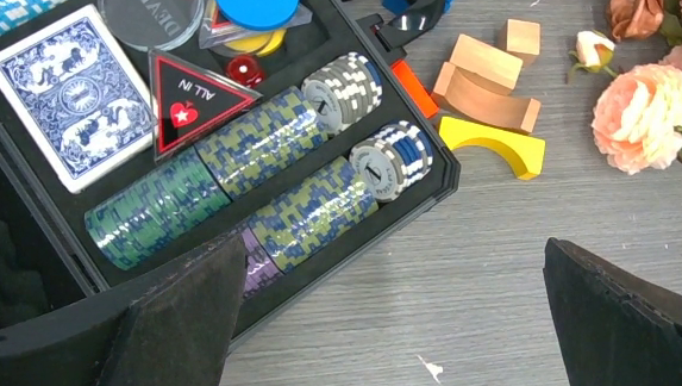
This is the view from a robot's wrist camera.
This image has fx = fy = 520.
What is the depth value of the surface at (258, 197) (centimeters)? The camera is 30.2 cm from the surface at (258, 197).
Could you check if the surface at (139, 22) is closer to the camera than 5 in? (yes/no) no
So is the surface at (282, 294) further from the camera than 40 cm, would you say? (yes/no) no
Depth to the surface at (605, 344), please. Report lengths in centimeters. Close to 10.0 cm.
